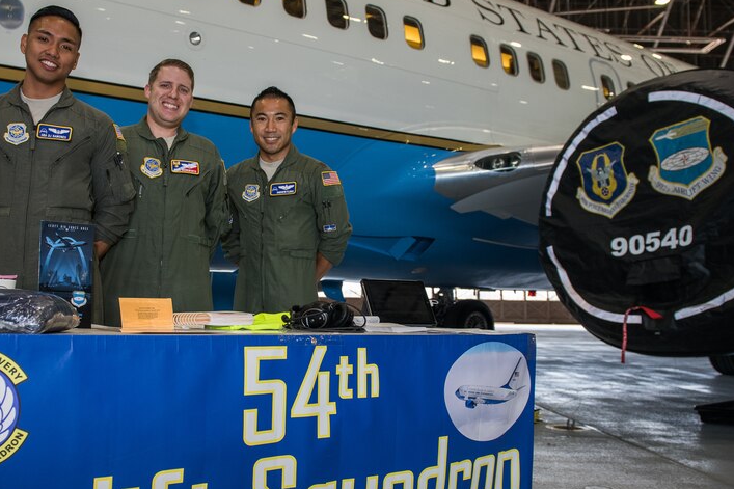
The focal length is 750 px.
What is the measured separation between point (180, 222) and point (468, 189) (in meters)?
3.19

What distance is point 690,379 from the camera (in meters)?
8.57

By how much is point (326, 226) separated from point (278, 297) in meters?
0.41

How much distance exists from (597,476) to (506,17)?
4783 millimetres

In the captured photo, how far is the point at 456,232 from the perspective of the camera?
6.44 metres

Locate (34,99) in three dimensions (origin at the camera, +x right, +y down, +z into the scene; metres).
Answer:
(-1.18, -0.52, 2.56)

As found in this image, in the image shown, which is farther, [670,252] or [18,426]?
[670,252]

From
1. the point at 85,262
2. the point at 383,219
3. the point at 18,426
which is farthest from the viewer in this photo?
the point at 383,219

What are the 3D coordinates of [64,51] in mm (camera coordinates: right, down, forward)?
(-1060, -679, 2543)

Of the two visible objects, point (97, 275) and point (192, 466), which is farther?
point (97, 275)

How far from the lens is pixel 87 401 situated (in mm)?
1410

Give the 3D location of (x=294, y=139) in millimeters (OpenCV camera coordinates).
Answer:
(-515, -734, 5229)

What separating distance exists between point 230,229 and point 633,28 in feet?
95.0

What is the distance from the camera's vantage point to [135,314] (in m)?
1.69

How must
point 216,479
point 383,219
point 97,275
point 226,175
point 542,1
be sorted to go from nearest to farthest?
point 216,479
point 97,275
point 226,175
point 383,219
point 542,1

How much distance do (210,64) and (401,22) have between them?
1.86 meters

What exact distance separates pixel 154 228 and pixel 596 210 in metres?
1.88

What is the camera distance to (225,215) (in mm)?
3311

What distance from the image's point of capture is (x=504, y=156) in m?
5.47

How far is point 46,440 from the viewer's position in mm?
1354

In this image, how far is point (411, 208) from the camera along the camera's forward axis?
604 centimetres

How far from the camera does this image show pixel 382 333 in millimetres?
1974

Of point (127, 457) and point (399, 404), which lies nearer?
point (127, 457)
